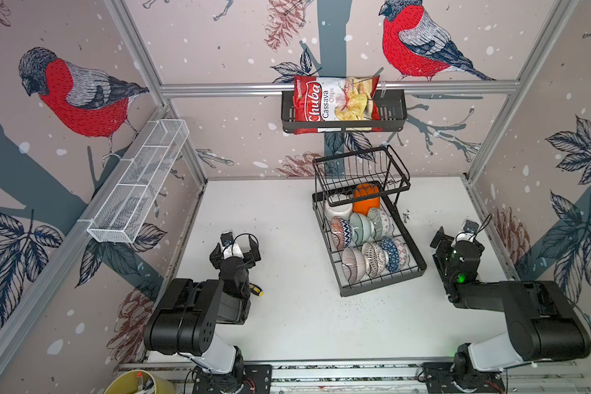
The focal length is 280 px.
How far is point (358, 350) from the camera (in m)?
0.809
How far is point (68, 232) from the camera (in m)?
0.616
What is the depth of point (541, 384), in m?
0.745
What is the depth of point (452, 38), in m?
0.861
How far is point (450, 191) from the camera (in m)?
1.207
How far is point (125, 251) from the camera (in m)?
0.812
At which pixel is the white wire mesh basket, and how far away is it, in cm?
(122, 215), 71.7 cm
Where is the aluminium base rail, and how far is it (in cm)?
(358, 390), 73.5 cm
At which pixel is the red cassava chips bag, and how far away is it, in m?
(316, 99), 0.896 m
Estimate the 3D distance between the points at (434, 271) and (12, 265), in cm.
104.5
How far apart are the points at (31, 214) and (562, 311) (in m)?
0.988
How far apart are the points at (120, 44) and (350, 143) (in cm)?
80.5
